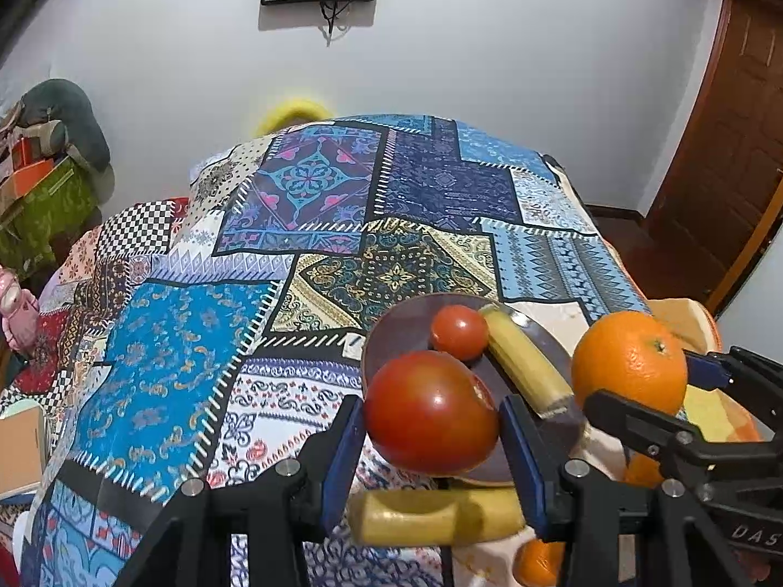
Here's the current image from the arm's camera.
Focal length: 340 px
**Question:** If this photo were rotated a full 360 degrees, would the large orange at pixel (629, 355) end up to the right or left of the tomato at pixel (428, 412)?
**Answer:** right

**Question:** If a cloth is pulled across the picture starting from the right edge, which gets covered first: the tomato at pixel (428, 412) or the large orange at pixel (629, 355)?
**Answer:** the large orange

